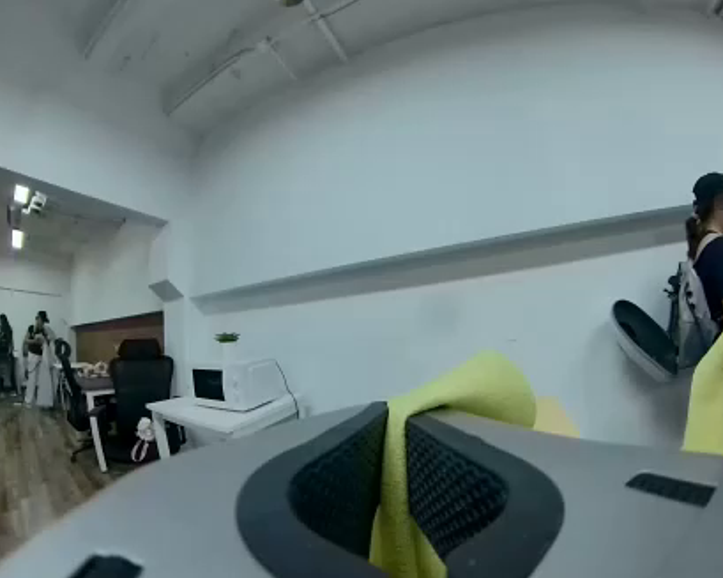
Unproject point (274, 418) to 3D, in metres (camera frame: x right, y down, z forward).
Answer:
(-0.449, 0.664, 1.286)

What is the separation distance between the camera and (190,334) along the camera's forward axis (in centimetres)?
201.4

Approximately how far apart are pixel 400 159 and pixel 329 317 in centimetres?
99.2

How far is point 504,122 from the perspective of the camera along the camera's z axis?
110.1 cm

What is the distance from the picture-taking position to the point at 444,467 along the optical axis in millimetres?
75

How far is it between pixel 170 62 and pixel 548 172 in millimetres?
2860

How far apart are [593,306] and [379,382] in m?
1.166

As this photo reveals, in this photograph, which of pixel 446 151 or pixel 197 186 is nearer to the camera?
pixel 446 151

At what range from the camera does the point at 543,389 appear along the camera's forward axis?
1076 mm

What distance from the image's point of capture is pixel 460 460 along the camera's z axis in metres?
0.068

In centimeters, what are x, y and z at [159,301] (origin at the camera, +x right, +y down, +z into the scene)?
(-201.2, 14.4, 235.2)

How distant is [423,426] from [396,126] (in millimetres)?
1614

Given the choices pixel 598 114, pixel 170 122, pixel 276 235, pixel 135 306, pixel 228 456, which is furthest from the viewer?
pixel 135 306

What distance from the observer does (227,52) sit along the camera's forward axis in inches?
60.50

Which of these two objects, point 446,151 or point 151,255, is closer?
point 446,151

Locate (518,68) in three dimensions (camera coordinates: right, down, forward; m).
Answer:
(0.870, -1.247, 1.068)

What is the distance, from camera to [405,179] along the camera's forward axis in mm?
1306

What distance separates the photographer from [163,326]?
2.344m

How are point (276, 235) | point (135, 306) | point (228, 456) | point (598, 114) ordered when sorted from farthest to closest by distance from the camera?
point (135, 306)
point (276, 235)
point (598, 114)
point (228, 456)

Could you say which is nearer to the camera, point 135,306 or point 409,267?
point 409,267

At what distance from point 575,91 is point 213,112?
277.8 cm

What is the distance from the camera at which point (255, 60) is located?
1.555 metres

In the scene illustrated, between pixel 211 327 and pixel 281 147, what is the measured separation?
60.21 inches
